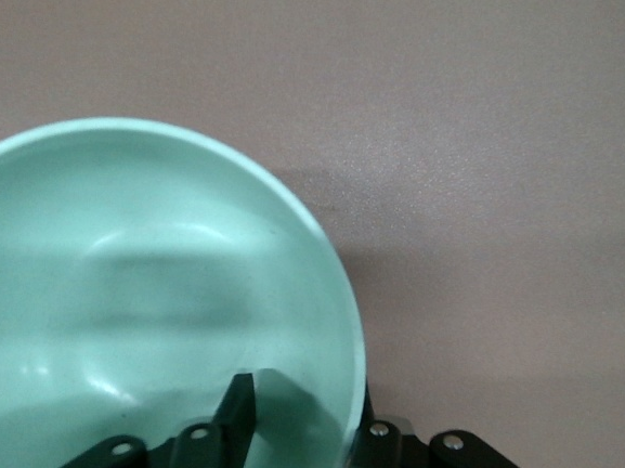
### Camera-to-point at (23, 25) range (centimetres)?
16.1

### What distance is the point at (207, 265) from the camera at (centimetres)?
16.0

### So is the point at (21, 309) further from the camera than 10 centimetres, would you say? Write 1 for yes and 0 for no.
1

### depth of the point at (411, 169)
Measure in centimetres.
16.1

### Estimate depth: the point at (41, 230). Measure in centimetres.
14.4

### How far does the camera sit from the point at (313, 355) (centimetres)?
14.5

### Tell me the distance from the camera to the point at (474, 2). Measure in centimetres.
15.9

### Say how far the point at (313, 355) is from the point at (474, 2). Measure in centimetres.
14.6

